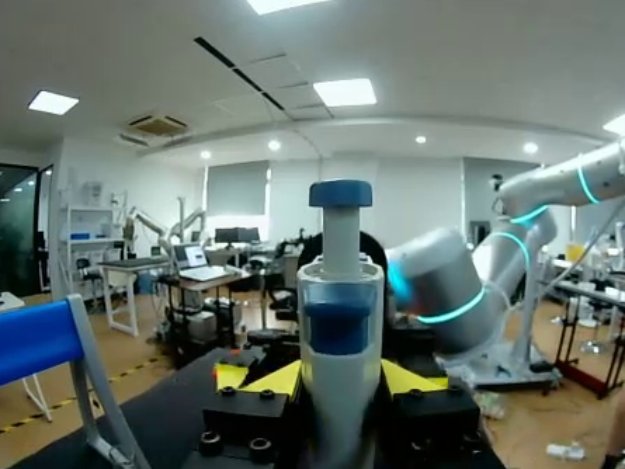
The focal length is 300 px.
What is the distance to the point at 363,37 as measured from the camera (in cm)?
196.1

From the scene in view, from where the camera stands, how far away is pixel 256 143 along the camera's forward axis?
15.397 ft

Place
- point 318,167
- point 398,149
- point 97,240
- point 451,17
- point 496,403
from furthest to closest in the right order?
point 318,167, point 398,149, point 97,240, point 451,17, point 496,403

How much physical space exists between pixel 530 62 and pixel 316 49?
1.873m

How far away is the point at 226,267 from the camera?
8.276 ft

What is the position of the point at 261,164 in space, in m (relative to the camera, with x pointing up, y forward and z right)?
(1.402, 5.861, -1.029)

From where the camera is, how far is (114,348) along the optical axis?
222.7 cm

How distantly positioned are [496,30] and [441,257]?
7.483ft

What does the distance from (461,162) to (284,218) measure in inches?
137.51

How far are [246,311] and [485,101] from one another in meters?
3.873

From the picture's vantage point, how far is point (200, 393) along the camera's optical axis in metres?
0.543

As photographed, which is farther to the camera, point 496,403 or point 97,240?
point 97,240

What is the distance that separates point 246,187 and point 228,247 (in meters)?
1.269

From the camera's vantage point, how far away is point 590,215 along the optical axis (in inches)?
152.65

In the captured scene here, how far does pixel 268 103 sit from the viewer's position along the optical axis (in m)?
3.359

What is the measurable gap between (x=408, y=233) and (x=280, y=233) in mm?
2409

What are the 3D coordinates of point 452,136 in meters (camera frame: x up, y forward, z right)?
(1.457, 3.845, 2.010)

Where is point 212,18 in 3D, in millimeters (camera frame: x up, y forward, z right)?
(1571, 1666, -761)

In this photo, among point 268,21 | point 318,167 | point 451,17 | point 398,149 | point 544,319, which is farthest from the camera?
point 318,167

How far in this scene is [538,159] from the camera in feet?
13.407

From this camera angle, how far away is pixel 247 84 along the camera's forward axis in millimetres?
2834

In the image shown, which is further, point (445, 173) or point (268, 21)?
point (445, 173)
